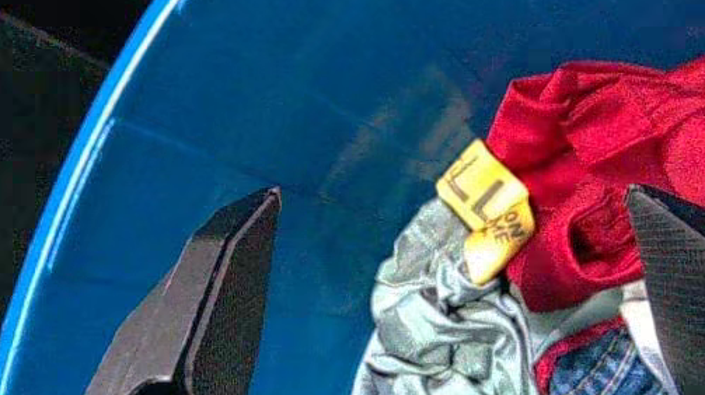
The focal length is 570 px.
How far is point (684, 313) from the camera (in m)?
0.090
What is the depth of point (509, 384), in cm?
21.1
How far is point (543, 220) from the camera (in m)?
0.227
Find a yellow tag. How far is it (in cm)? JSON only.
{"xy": [480, 188], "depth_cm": 25.0}
